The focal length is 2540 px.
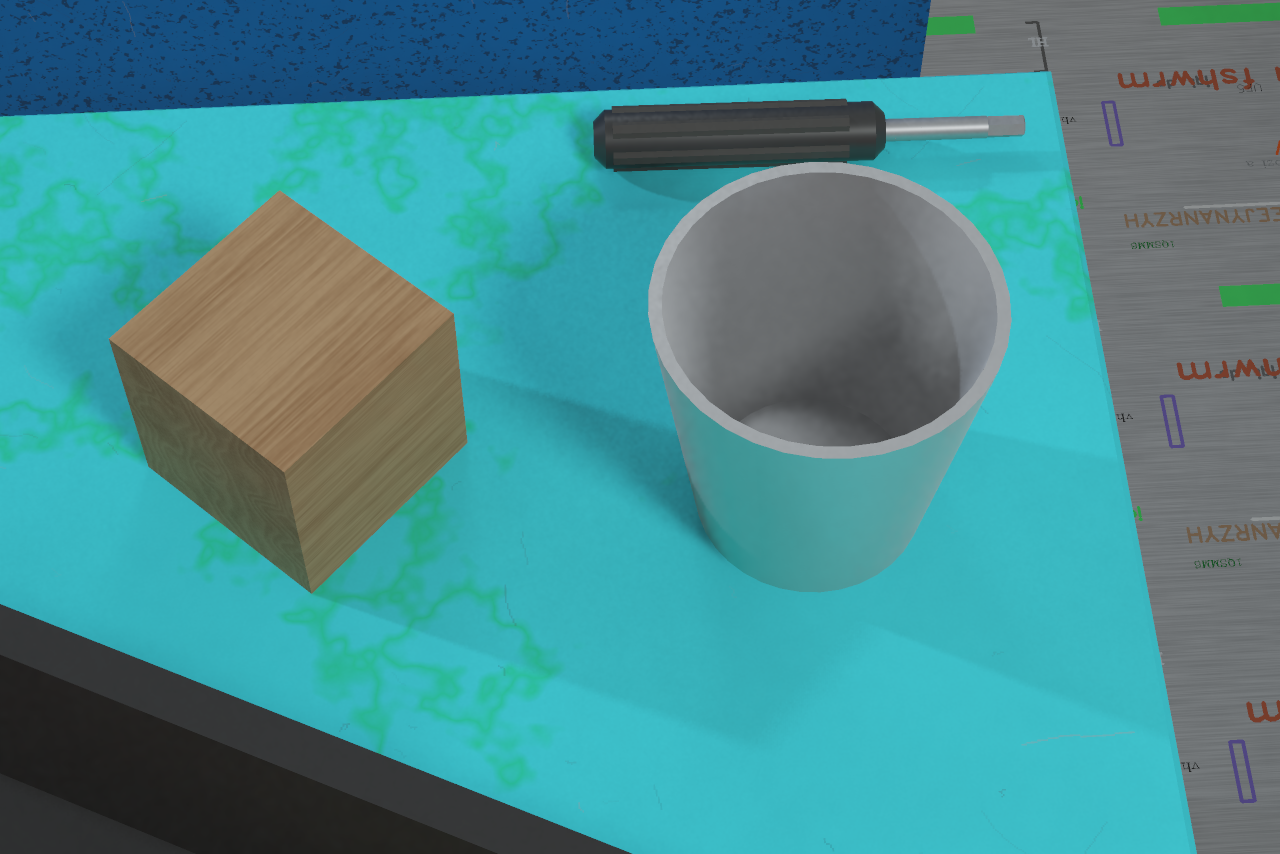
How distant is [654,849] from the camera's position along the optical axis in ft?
1.879

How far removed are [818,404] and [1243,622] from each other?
1.066 metres

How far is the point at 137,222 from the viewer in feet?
2.190

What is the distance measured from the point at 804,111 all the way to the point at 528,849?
0.249 m

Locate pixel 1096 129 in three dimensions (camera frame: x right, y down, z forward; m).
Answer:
(0.333, -0.217, 1.850)

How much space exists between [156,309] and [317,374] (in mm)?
42

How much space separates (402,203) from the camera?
671mm

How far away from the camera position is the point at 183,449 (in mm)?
598

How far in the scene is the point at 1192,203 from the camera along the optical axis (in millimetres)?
1814

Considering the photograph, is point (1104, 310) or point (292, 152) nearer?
point (292, 152)

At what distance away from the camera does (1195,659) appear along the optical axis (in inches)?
63.69

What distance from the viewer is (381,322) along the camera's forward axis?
582 mm

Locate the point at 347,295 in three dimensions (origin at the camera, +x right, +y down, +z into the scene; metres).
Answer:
(-0.068, -0.030, 0.586)

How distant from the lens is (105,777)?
0.551 m

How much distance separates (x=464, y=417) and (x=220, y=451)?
2.64 inches

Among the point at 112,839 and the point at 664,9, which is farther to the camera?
the point at 664,9

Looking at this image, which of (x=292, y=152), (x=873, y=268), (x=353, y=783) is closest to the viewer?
(x=353, y=783)
